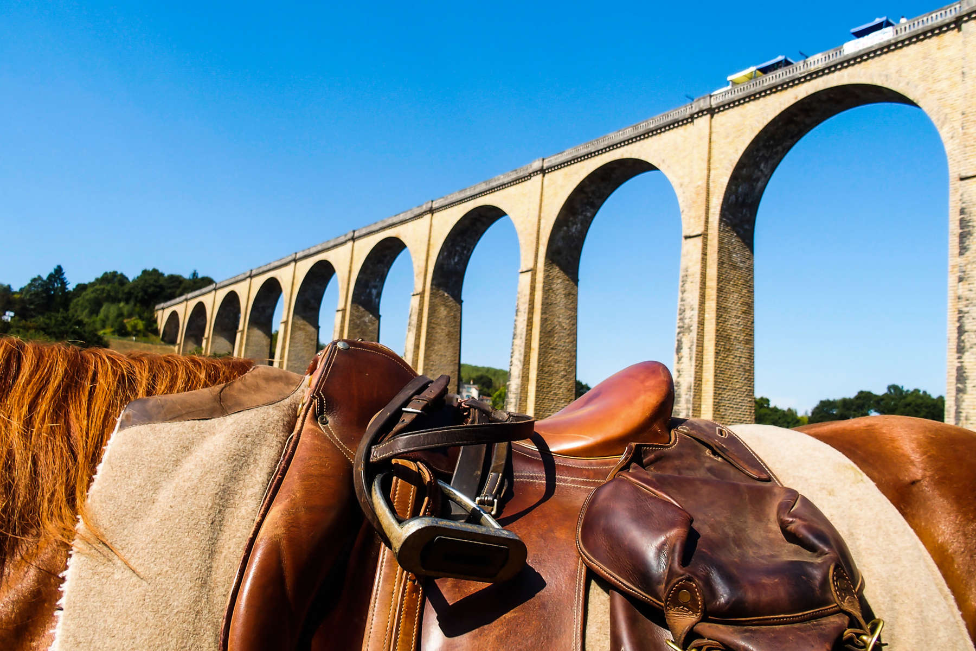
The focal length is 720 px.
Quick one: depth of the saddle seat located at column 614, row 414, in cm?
77.8
